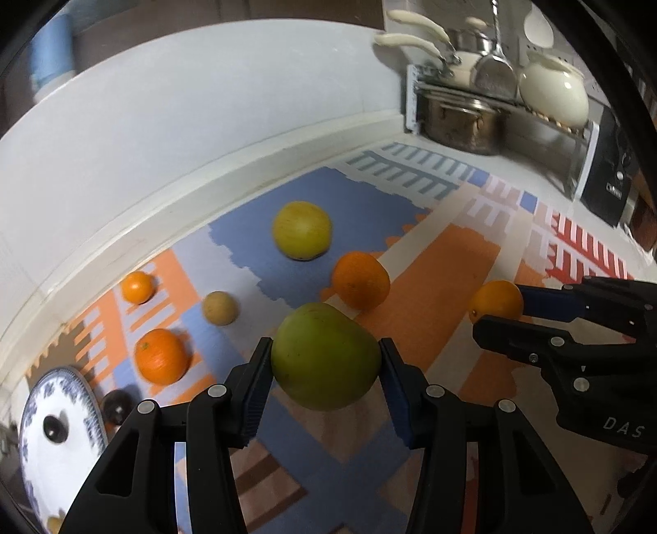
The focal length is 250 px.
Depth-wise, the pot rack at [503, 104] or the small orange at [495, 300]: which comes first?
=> The small orange.
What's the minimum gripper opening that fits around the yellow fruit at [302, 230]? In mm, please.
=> 49 millimeters.
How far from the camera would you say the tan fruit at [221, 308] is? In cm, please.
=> 16.6 centimeters.
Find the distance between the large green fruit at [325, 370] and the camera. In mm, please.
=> 94 millimeters.
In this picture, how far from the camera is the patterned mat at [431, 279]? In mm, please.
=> 189 millimeters.
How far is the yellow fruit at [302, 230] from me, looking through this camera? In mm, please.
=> 189 millimeters.
